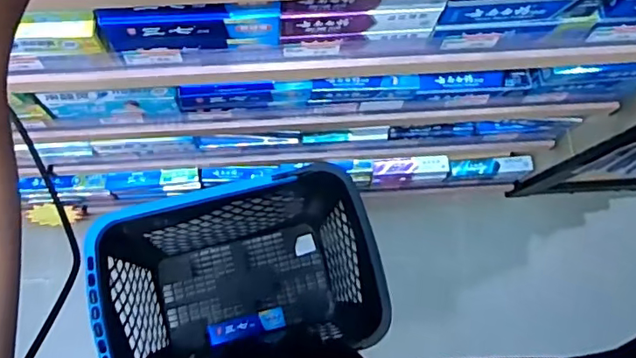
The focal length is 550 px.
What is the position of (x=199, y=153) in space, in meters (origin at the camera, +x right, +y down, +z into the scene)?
(-0.285, -0.061, 1.290)

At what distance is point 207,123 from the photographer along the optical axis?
3.495 feet

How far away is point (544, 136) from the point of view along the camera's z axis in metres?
1.405

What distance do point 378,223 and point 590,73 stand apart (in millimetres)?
857

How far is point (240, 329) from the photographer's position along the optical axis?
1.480 meters

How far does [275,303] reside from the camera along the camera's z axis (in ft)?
5.200

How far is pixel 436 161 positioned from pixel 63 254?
3.571ft

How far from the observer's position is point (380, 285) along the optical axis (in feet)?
3.766

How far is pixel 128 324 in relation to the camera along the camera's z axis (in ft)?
3.954

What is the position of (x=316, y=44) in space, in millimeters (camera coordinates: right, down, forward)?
(-3, -193, 781)

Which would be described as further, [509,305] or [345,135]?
[509,305]

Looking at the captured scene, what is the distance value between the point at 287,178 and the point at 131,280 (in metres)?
0.491

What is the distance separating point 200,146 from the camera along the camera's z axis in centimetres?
125.9

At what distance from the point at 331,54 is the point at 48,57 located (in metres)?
0.413

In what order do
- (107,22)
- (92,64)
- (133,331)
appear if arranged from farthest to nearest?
(133,331), (92,64), (107,22)

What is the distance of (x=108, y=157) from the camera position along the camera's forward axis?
124.4 centimetres

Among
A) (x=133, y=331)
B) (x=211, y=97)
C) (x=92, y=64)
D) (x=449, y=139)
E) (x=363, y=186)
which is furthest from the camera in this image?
(x=363, y=186)

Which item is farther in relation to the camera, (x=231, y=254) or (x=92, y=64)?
(x=231, y=254)

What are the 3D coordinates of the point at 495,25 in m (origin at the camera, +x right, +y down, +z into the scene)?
(0.251, -0.218, 0.791)

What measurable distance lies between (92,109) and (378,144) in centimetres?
68.6

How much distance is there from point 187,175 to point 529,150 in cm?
92.1

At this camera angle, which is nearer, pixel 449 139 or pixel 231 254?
pixel 449 139

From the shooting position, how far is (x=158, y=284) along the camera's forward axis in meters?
1.525
